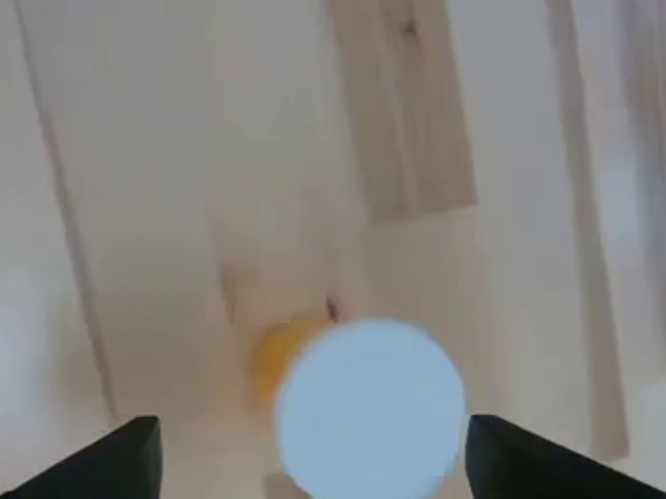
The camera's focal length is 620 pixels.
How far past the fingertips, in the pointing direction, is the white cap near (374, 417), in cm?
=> 3 centimeters
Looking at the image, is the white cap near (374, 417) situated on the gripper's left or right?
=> right
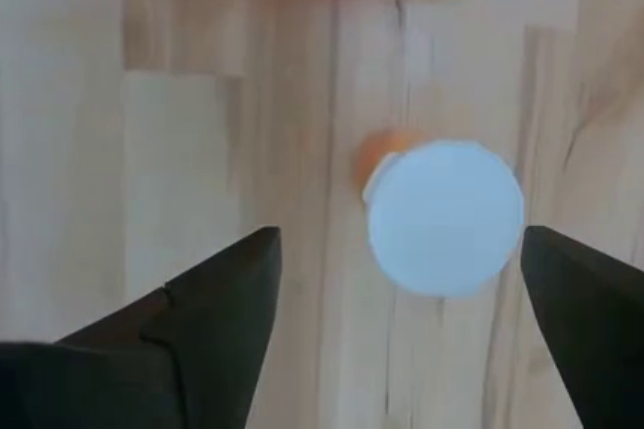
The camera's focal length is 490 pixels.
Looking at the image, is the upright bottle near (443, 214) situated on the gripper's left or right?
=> right
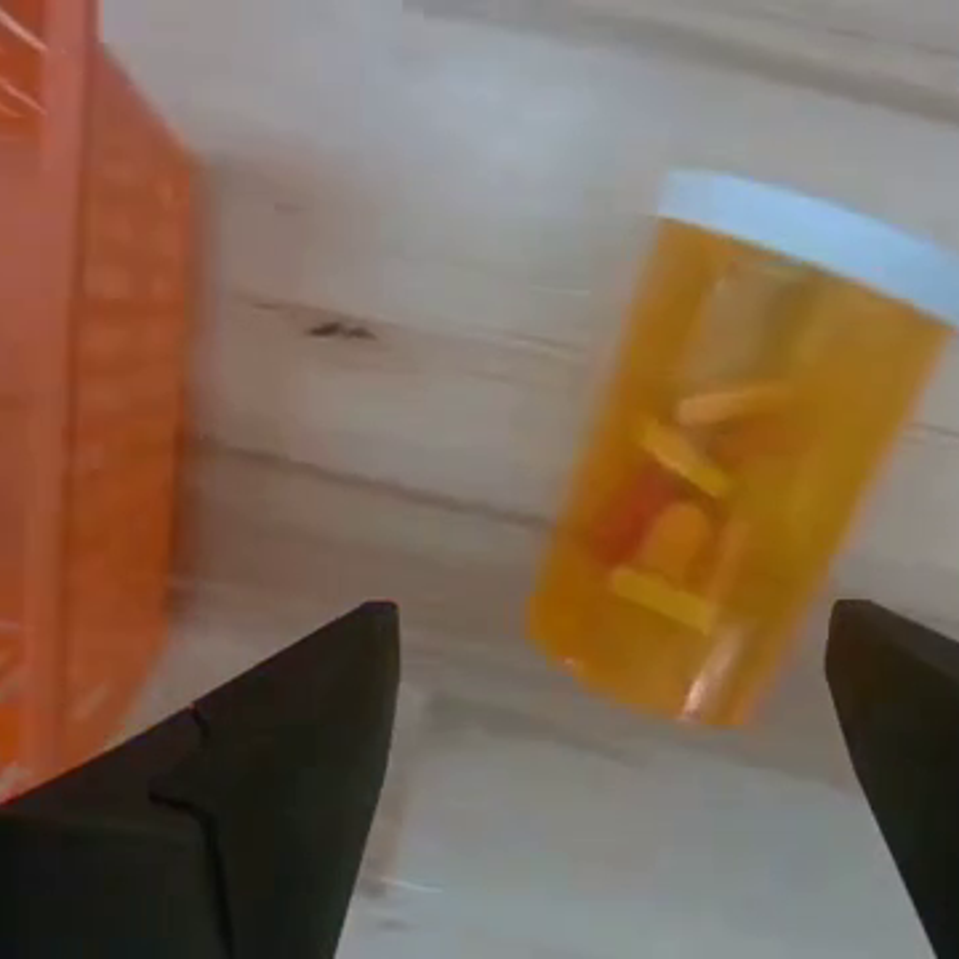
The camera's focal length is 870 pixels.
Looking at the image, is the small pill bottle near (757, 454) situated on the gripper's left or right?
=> right
